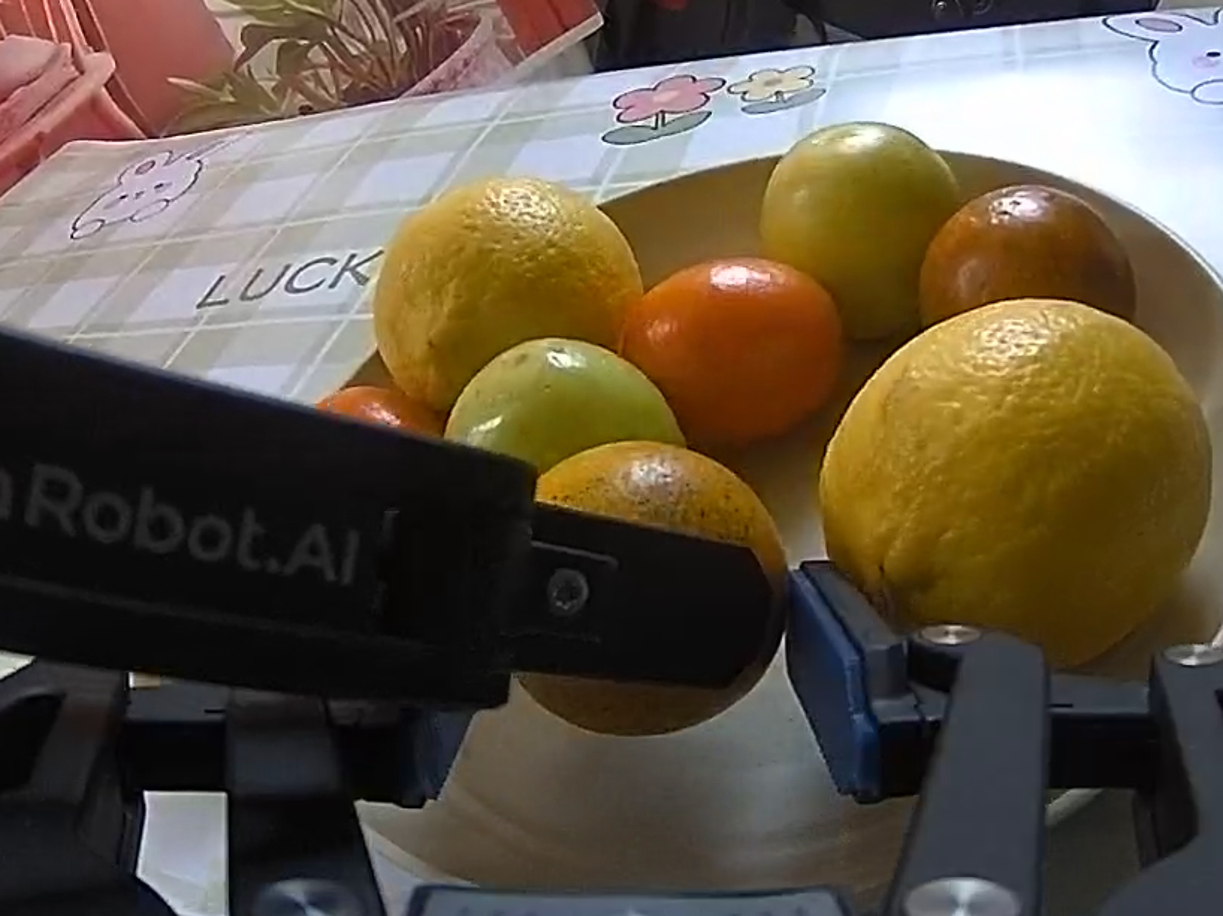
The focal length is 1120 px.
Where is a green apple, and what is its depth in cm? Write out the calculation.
Pixel: (543, 402)
Edge pixels: (447, 423), (652, 383)
Apparent size = √((652 − 447)² + (423 − 383)²) = 209 px
Real size ≈ 3.5 cm
Depth = focal length × real size ÷ apparent size = 1120 × 3.5 ÷ 209 = 18.8 cm
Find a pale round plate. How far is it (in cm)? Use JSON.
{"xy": [733, 801], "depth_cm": 14.2}
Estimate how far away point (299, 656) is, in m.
0.077
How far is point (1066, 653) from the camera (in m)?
0.136
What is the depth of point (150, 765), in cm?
8.1
